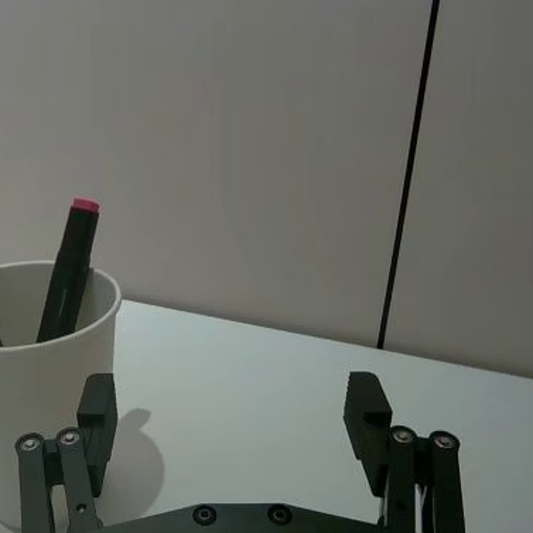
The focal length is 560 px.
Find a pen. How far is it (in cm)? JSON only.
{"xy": [72, 260], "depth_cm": 25.6}
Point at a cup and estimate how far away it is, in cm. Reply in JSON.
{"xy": [19, 388], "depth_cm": 22.6}
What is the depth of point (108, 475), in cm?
31.2
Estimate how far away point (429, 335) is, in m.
0.429
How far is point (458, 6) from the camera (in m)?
0.339
